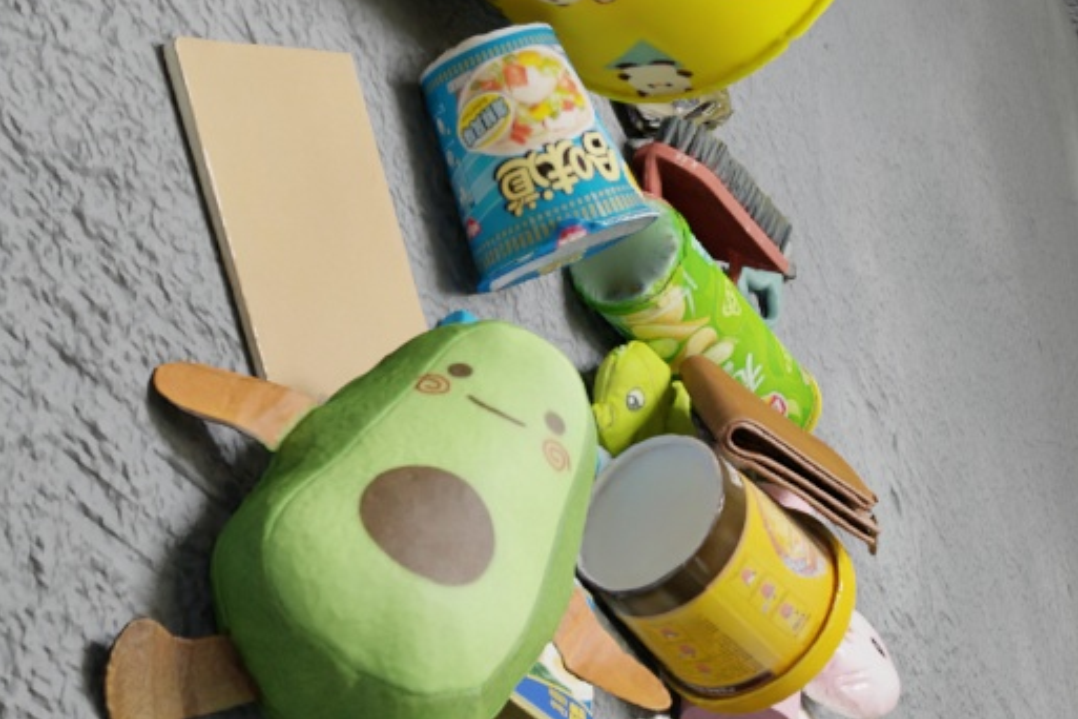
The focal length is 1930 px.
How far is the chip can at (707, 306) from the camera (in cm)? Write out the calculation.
Edge pixels: (641, 229), (816, 431)
Physical size parallel to the image plane ≈ 15.7 cm
Apparent size = sqrt((816 - 641)^2 + (431 - 229)^2) = 267 px
Distance from the camera = focal length * physical size / apparent size = 1930 * 15.7 / 267 = 113.5 cm
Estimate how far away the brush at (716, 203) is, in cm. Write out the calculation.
Edge pixels: (617, 105), (790, 276)
Physical size parallel to the image plane ≈ 15.4 cm
Apparent size = sqrt((790 - 617)^2 + (276 - 105)^2) = 243 px
Distance from the camera = focal length * physical size / apparent size = 1930 * 15.4 / 243 = 122.3 cm
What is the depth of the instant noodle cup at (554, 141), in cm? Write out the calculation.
Edge pixels: (469, 37), (573, 261)
Physical size parallel to the image plane ≈ 12.1 cm
Apparent size = sqrt((573 - 469)^2 + (261 - 37)^2) = 247 px
Distance from the camera = focal length * physical size / apparent size = 1930 * 12.1 / 247 = 94.5 cm
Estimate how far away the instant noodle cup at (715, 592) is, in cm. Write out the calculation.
Edge pixels: (591, 494), (830, 661)
Physical size parallel to the image plane ≈ 15.1 cm
Apparent size = sqrt((830 - 591)^2 + (661 - 494)^2) = 292 px
Distance from the camera = focal length * physical size / apparent size = 1930 * 15.1 / 292 = 99.8 cm
